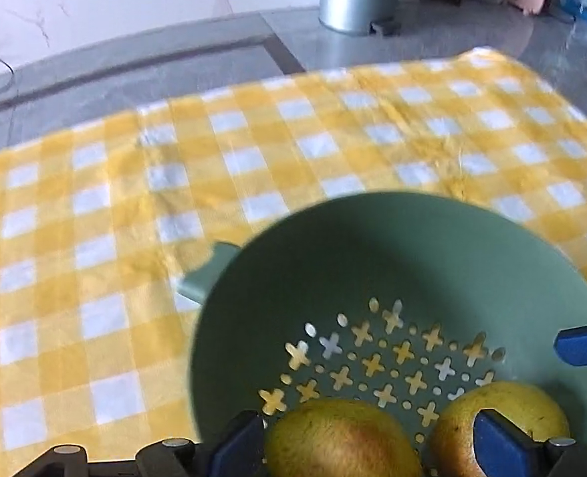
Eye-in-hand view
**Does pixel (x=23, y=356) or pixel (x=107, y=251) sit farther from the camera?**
pixel (x=107, y=251)

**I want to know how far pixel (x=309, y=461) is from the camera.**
17.9 centimeters

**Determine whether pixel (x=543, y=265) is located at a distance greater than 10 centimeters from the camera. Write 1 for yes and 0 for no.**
1

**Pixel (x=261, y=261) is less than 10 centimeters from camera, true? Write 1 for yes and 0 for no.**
0

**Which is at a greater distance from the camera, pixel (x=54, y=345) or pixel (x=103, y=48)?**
pixel (x=103, y=48)

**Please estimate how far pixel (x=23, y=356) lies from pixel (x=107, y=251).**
9.2 centimeters

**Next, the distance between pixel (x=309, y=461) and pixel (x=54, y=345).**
18.5 centimeters

